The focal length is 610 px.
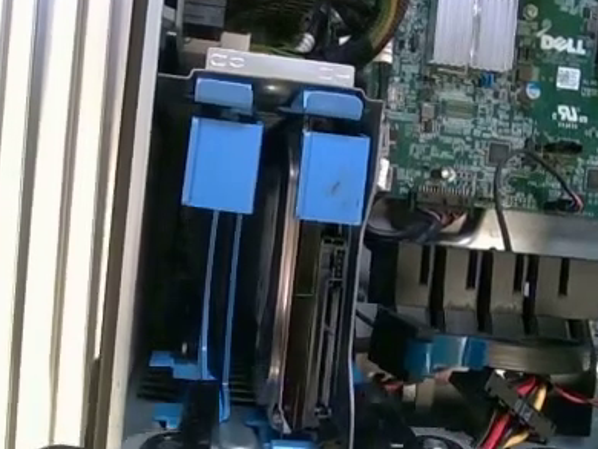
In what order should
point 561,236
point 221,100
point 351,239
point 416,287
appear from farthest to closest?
point 561,236
point 416,287
point 351,239
point 221,100

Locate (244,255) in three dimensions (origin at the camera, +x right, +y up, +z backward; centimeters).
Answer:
(-2.0, -1.1, -21.9)

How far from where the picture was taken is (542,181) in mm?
345

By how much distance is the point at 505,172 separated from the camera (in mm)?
340

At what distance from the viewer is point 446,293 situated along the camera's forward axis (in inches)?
10.10

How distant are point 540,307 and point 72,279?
234 mm

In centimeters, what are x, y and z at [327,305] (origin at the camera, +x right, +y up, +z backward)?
(0.8, -2.5, -18.9)

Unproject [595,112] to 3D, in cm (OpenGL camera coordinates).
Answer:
(16.4, 6.2, -34.8)

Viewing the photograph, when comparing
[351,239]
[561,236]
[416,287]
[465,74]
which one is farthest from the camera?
[561,236]

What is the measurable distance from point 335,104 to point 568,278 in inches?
5.81

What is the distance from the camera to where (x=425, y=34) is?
1.077 feet

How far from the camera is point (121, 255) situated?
0.159m

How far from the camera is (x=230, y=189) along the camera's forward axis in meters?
0.177

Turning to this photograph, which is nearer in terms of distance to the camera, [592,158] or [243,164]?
[243,164]

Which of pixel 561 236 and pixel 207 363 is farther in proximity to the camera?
pixel 561 236

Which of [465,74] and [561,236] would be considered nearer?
[465,74]

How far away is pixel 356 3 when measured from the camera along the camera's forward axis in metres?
0.244

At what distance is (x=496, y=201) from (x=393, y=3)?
0.389ft

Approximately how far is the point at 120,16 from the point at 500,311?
0.804 feet

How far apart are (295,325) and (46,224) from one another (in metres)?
0.191

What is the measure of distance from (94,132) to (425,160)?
0.181 m

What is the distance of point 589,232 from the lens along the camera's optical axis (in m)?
0.362

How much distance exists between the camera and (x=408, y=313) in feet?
0.827
